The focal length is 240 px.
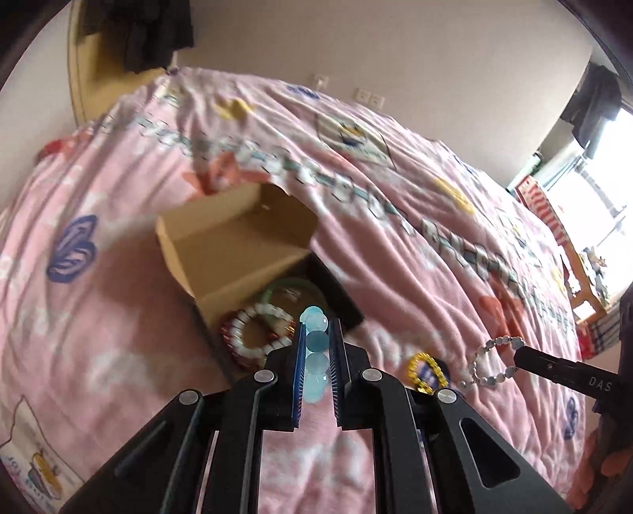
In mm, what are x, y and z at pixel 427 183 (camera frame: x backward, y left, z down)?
(-461, -243, -191)

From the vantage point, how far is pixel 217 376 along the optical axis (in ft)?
0.697

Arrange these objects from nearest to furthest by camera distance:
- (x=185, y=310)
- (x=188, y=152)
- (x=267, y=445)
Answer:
(x=267, y=445) < (x=185, y=310) < (x=188, y=152)

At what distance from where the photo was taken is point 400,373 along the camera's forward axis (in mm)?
264

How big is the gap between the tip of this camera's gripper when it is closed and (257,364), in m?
0.126

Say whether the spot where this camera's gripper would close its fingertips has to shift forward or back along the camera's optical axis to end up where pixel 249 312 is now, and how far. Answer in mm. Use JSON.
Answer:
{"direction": "forward", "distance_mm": 120}

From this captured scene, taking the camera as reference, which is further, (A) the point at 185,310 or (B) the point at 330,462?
(A) the point at 185,310

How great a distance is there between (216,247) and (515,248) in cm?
68.3

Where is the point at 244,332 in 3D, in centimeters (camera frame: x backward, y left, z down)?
(-24.4, 7.4, 6.5)

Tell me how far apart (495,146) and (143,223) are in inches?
76.94

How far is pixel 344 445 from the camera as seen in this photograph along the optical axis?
0.681ft

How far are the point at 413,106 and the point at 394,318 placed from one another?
1558mm

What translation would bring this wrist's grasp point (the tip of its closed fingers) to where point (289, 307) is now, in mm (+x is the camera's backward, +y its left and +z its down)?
(-144, 29, 5)

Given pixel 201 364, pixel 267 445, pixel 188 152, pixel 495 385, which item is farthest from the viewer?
pixel 188 152

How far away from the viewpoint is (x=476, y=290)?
0.354 m

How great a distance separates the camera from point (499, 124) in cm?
106.3

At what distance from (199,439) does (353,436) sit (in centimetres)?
22.0

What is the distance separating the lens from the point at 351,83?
120.0 cm

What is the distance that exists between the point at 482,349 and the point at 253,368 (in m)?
0.324

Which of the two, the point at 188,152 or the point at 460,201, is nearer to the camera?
the point at 188,152

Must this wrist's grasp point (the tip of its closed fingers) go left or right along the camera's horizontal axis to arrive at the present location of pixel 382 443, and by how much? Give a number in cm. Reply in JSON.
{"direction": "right", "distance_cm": 1.7}

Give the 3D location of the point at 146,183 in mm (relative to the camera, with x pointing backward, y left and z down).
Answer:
(-303, 269, -141)

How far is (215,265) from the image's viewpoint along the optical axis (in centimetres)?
24.9

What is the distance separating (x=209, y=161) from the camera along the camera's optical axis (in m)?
0.360

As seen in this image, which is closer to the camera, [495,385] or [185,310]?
[185,310]

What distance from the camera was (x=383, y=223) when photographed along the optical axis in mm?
367

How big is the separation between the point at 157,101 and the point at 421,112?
1.496 metres
